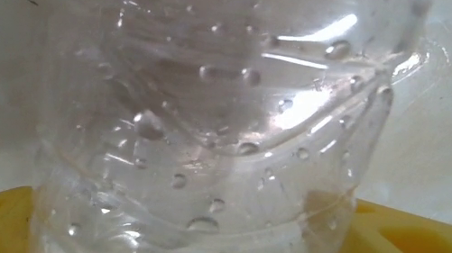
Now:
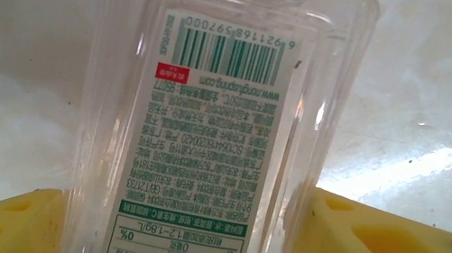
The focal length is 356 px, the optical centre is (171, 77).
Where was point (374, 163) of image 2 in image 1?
out of view
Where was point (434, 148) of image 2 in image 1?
out of view
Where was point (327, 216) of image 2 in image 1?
on the gripper
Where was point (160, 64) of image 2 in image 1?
moved
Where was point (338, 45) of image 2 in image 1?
out of view
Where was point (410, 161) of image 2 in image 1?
out of view
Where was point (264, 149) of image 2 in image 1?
moved
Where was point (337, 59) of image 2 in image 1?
out of view
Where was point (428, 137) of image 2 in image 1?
out of view
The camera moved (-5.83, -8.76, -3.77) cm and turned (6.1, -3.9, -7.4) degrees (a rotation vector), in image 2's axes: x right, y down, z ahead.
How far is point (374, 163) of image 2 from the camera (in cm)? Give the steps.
In image 1: out of view, so can't triangulate
Depth by eye ≈ 13.3 cm
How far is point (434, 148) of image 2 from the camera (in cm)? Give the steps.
In image 1: out of view, so can't triangulate
Depth by eye ≈ 13.2 cm
